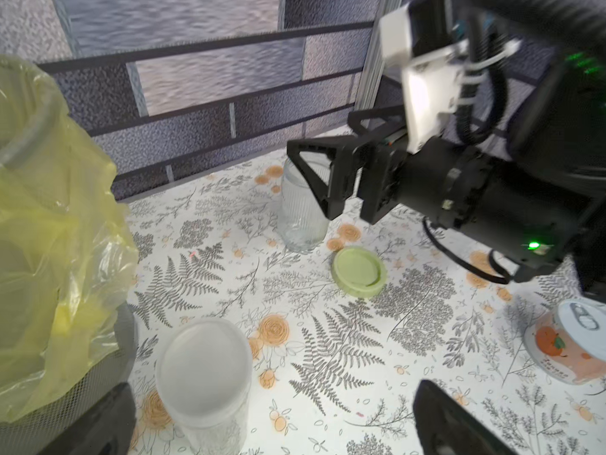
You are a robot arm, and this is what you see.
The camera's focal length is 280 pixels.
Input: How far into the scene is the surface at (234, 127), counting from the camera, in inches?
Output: approx. 23.8 in
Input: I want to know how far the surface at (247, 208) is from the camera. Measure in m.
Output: approx. 0.515 m
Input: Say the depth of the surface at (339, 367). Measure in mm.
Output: approx. 350 mm
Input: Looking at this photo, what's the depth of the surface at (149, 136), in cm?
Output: approx. 48.9 cm
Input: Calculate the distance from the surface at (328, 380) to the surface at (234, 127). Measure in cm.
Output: approx. 48.8 cm
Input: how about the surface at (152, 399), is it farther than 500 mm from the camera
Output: no
